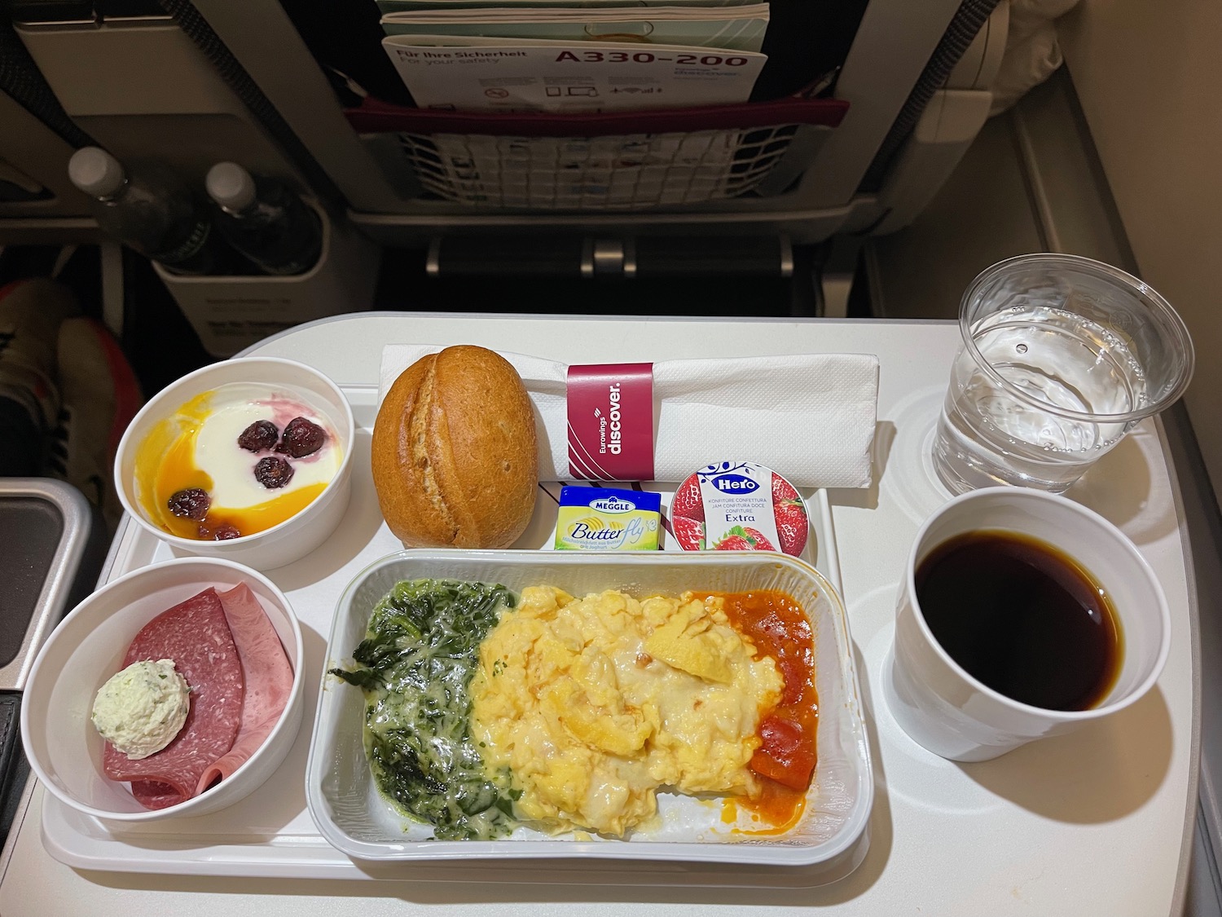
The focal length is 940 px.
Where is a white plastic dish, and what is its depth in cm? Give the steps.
Location: (682, 814)
Opposite edges: (315, 716), (863, 721)
Size in pixels = sqrt((863 - 315)^2 + (721 - 716)^2) = 548 px
Real size: about 16.1 cm
Depth = focal length * real size / size in pixels = 940 * 16.1 / 548 = 27.6 cm
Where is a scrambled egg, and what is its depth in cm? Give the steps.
Location: (617, 704)
Opposite edges: (473, 711), (779, 697)
Size in pixels = sqrt((779 - 473)^2 + (711 - 697)^2) = 306 px
Real size: about 9.3 cm
Depth = focal length * real size / size in pixels = 940 * 9.3 / 306 = 28.6 cm
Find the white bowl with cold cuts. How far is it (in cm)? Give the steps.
Location: (165, 692)
Opposite edges: (38, 775), (292, 611)
Size in pixels = sqrt((292 - 38)^2 + (775 - 611)^2) = 302 px
Real size: about 9.0 cm
Depth = focal length * real size / size in pixels = 940 * 9.0 / 302 = 28.0 cm
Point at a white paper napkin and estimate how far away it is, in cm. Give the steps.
Location: (723, 413)
Opposite edges: (381, 388), (872, 425)
Size in pixels = sqrt((872 - 381)^2 + (425 - 388)^2) = 492 px
Real size: about 17.3 cm
Depth = focal length * real size / size in pixels = 940 * 17.3 / 492 = 33.1 cm
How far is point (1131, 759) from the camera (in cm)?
28.9
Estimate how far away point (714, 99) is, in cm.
38.6
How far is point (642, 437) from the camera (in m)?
0.33
